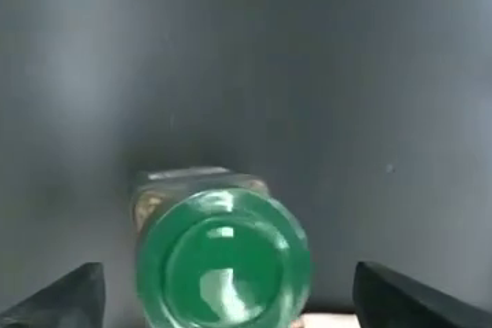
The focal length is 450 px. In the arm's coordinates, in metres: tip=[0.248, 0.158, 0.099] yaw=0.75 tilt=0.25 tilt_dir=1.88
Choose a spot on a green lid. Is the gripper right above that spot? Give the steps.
Green lid: at (221, 269)
Spot straight below the gripper: (237, 282)
Gap right in the image ≈ -0.004 m
Gap up in the image ≈ 0.003 m
Image right, in the arm's axes = (cos(yaw), sin(yaw)) = (cos(0.75), sin(0.75)) = (0.732, 0.682)
Image up, in the arm's axes = (-sin(yaw), cos(yaw)) = (-0.682, 0.732)
Move = gap right × image right + gap up × image up = -0.004 × (0.732, 0.682) + 0.003 × (-0.682, 0.732) = (-0.005, -0.001) m
Target = tip + move = (0.248, 0.158) + (-0.005, -0.001) = (0.243, 0.157) m
Distance to move = √((-0.005)² + (-0.001)²) = 0.005 m
Lined up (within 0.02 m)? 0.005 < 0.02, so yes
